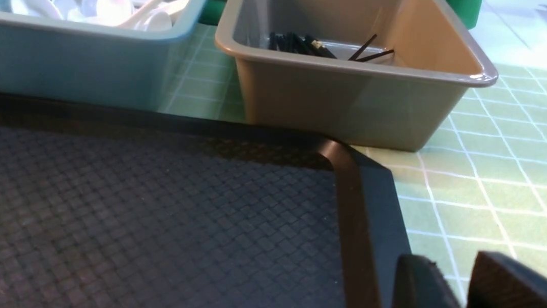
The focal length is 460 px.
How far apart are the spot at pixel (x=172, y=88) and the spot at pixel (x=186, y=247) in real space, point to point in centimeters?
22.6cm

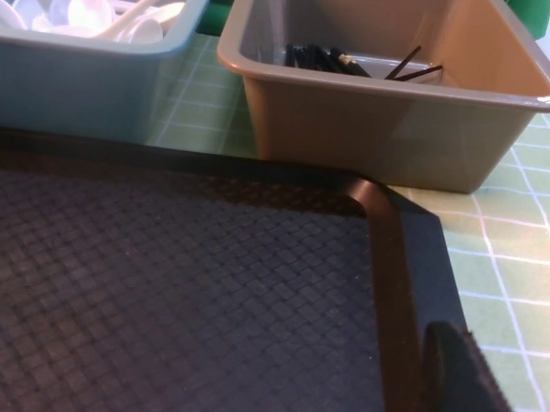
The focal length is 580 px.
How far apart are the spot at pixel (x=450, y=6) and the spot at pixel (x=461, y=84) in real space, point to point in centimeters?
9.6cm

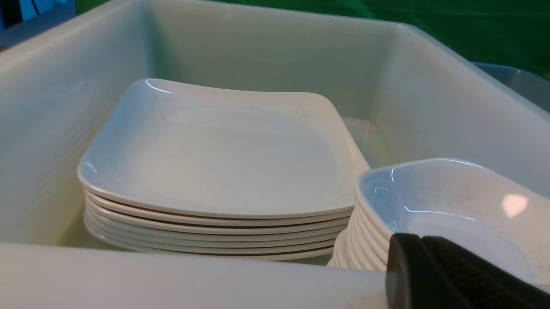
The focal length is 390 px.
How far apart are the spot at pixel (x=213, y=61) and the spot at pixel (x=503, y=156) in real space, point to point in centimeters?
39.1cm

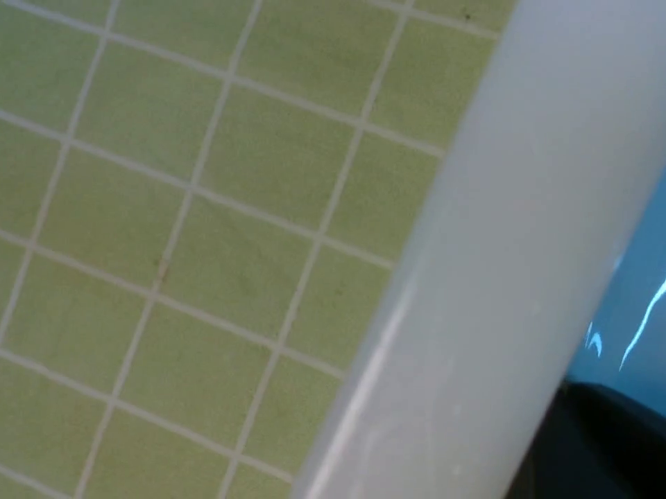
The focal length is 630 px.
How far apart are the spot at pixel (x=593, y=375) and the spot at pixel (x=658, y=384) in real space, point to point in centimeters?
1.3cm

